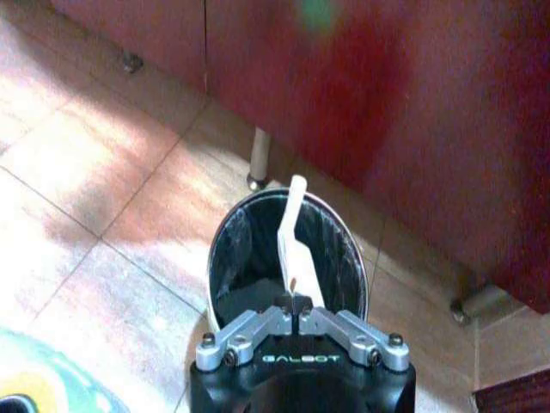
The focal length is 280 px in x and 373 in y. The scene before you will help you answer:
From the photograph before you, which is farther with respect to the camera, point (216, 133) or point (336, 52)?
point (216, 133)

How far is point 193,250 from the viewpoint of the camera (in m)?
0.674

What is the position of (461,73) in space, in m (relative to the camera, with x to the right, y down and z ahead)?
(0.248, -0.140, 0.378)

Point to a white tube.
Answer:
(292, 233)

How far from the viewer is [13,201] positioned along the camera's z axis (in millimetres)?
632

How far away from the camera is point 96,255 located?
61.7 centimetres

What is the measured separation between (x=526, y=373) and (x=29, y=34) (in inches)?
56.85

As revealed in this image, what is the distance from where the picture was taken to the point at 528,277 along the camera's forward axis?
49.0cm

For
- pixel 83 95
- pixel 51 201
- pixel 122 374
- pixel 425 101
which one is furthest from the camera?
pixel 83 95

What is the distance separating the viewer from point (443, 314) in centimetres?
71.4

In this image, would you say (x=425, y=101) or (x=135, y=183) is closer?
(x=425, y=101)

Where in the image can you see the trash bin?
(232, 259)

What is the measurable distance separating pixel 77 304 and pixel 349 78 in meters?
0.617

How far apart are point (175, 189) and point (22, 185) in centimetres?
34.1

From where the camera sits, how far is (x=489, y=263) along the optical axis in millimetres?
511

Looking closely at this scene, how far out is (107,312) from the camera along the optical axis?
1.877 feet

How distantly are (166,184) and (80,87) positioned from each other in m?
0.366

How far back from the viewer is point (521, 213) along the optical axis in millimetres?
438

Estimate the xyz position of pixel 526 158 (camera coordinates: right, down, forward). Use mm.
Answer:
(353, -56, 396)
